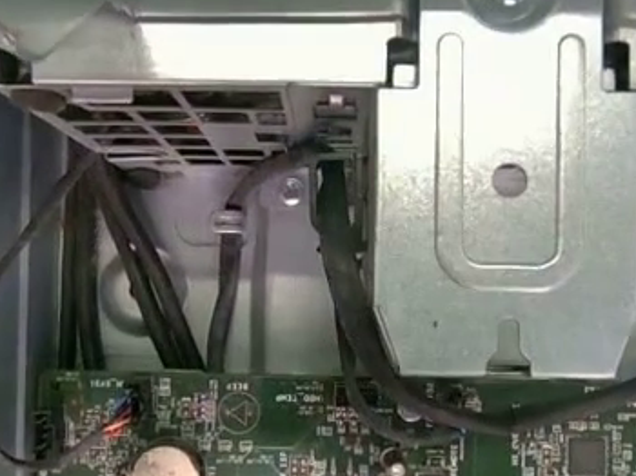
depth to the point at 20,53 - 5 inches
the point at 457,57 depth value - 5 inches
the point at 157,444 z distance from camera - 8 inches
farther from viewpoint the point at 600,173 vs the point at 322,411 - the point at 322,411
